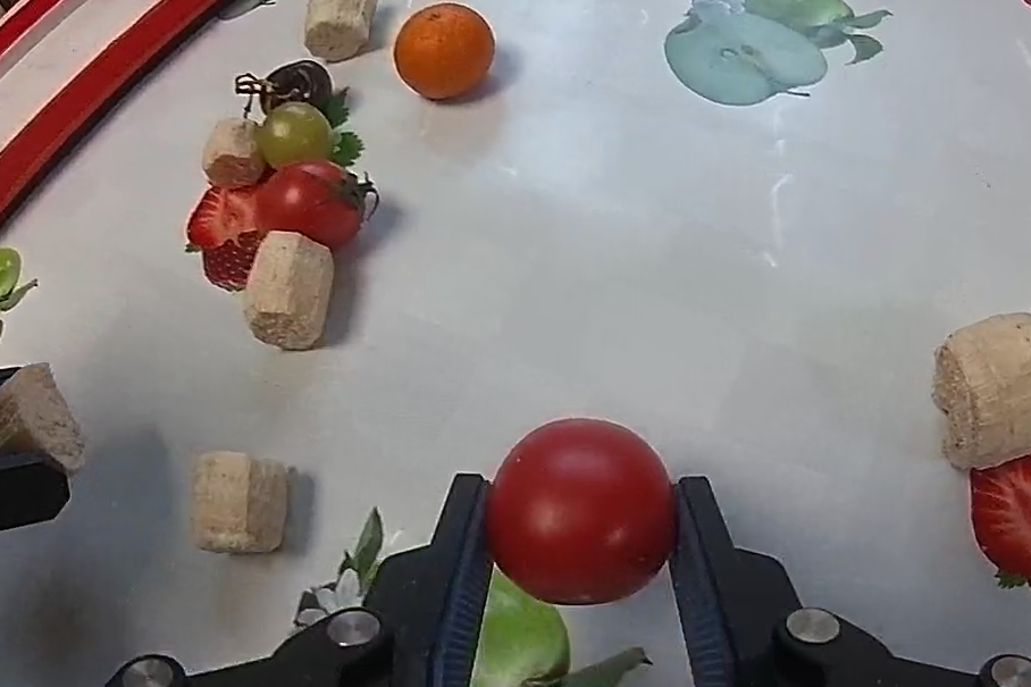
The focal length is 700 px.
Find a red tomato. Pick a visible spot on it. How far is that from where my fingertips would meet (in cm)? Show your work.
Where the fingertips would meet: at (581, 508), depth ≈ 12.9 cm
Red tomato: at (579, 520), depth ≈ 10.4 cm
Forward = object depth − fingertip depth = 10.4 − 12.9 = -2.5 cm
Right of the fingertips ≈ 0.0 cm
Down from the fingertips ≈ -0.5 cm
Distance = √(forward² + right² + down²) = √((-2.5)² + 0.0² + (-0.5)²) = 2.5 cm
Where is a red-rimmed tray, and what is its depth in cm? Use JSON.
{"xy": [93, 28], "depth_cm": 34.8}
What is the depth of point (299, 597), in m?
0.153
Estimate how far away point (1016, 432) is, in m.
0.127
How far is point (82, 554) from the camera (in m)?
0.162
